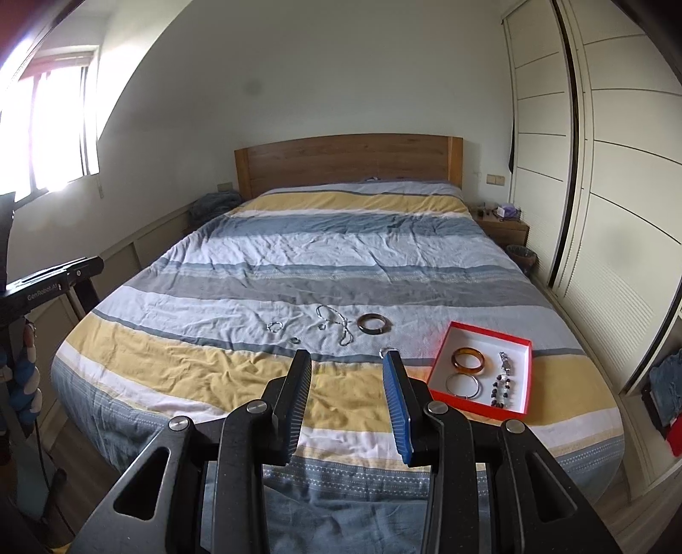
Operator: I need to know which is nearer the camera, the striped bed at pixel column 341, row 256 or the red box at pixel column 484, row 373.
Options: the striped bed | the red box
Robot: the red box
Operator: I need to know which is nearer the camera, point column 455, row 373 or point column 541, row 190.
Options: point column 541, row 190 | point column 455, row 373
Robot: point column 455, row 373
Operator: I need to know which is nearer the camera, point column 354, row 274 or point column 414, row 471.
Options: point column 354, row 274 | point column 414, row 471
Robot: point column 414, row 471
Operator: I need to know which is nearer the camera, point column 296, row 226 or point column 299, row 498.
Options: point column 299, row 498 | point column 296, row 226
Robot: point column 299, row 498
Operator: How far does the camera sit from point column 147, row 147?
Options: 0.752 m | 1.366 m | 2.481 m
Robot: 1.366 m
